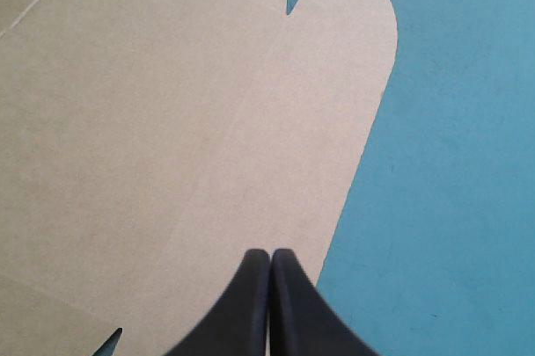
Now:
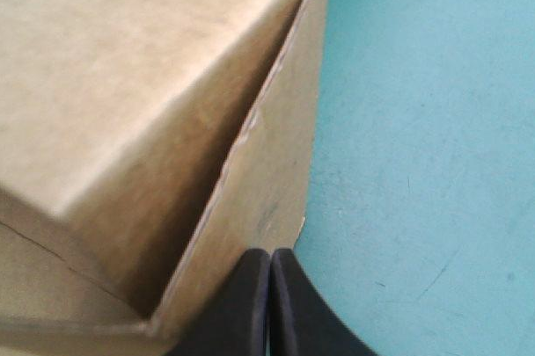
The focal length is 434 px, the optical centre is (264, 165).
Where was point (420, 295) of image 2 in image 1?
[301, 71]
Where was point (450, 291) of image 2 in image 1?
[321, 67]
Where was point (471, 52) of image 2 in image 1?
out of view
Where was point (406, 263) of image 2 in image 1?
[290, 53]
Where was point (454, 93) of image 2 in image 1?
out of view
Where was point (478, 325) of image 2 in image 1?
[341, 85]
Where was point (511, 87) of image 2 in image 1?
out of view
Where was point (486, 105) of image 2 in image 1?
out of view
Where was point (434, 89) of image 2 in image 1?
out of view
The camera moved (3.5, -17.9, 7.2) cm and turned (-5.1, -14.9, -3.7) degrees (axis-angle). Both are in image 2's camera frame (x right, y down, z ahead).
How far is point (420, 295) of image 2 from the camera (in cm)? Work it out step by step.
Same point in image 1: (301, 71)
Lens distortion: small
With the camera's turn undone = (301, 71) rotated by (5.1, 14.9, 3.7) degrees = (431, 29)
Parallax in y = 29 − 295 = -266 px
Pixels from centre = 29 − 165 = -136 px
Depth = (focal length × move down − pixels from centre × move ahead) ÷ parallax = (434 × (-17.9) − (-136) × 7.2) ÷ (-266) = (-7768.6 − (-979.2)) ÷ (-266) = -6789.4 ÷ (-266) = 25.5 cm
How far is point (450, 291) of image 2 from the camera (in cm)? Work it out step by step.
Same point in image 1: (321, 67)
Lens distortion: small
With the camera's turn undone = (321, 67) rotated by (5.1, 14.9, 3.7) degrees = (454, 24)
Parallax in y = 24 − 291 = -267 px
Pixels from centre = 24 − 165 = -141 px
Depth = (focal length × move down − pixels from centre × move ahead) ÷ parallax = (434 × (-17.9) − (-141) × 7.2) ÷ (-267) = (-7768.6 − (-1015.2)) ÷ (-267) = -6753.4 ÷ (-267) = 25.3 cm
